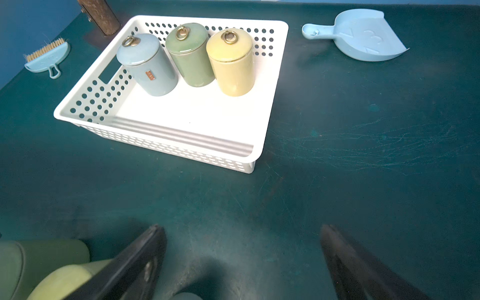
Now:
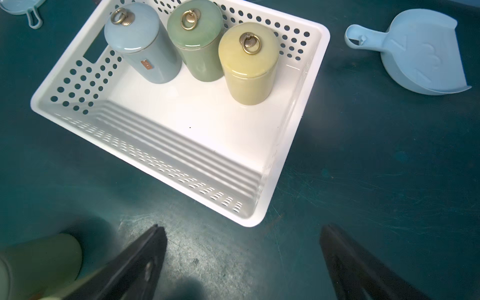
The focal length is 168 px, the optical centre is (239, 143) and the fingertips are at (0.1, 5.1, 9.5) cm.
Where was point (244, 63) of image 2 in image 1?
[227, 51]
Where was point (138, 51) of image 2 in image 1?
[143, 63]
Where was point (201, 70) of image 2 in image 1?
[194, 73]
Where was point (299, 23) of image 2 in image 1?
[264, 24]
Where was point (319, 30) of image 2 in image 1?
[280, 25]
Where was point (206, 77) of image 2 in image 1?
[199, 80]
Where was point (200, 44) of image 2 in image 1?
[191, 48]
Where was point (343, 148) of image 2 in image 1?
[324, 111]
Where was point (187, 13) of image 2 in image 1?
[180, 29]
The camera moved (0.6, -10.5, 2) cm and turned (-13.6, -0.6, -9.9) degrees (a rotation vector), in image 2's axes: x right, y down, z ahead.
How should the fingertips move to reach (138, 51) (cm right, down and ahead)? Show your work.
In image 1: (143, 63)
Lens distortion: small
With the camera's turn undone = (143, 63) rotated by (13.6, 0.6, 9.9) degrees = (150, -12)
Shift in y = -12 - 51 = -63 px
Pixels from centre = -12 - 143 = -155 px
Depth = (focal length * move down - pixels from centre * move ahead) / shift = (168 * (-10.5) - (-155) * 2) / (-63) = (-1764 - (-310)) / (-63) = -1454 / (-63) = 23.1 cm
Right of the camera ≈ -14.0 cm
Down from the camera ≈ -11.8 cm
Offset = (right, down, depth) - fingertips = (-14.0, -11.8, 23.1) - (0.1, 5.1, 9.5) = (-14.1, -16.9, 13.6) cm
Is that point where the fingertips would close? no
